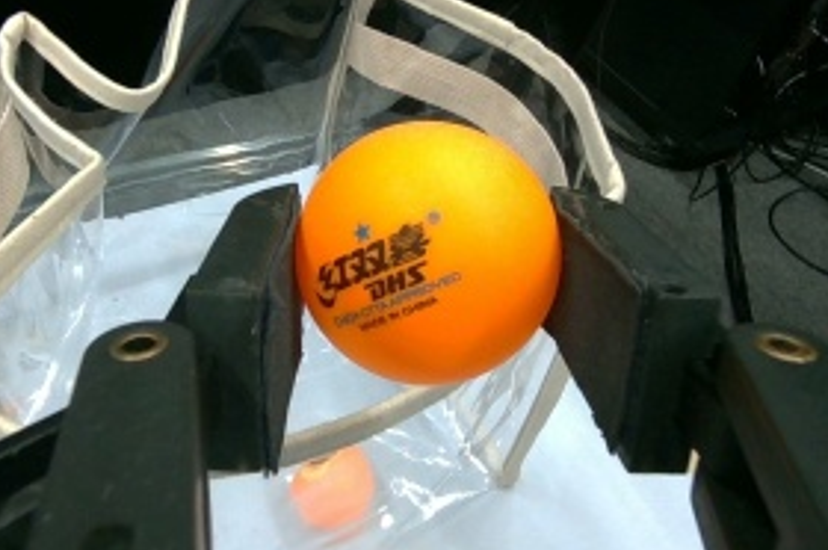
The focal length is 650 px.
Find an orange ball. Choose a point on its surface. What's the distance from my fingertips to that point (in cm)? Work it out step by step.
Where the fingertips would meet: at (422, 237), depth ≈ 11.2 cm
Orange ball: at (335, 480), depth ≈ 31.7 cm
Ahead = object depth - fingertip depth = 31.7 - 11.2 = 20.5 cm
Right of the fingertips ≈ -2.7 cm
Down from the fingertips ≈ 13.2 cm
Straight-line distance = √(ahead² + right² + down²) = √(20.5² + (-2.7)² + 13.2²) = 24.5 cm
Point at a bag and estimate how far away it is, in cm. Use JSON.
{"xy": [314, 51], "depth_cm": 34.0}
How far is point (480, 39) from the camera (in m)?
0.292
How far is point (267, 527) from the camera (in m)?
0.316
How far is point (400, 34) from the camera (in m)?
0.315
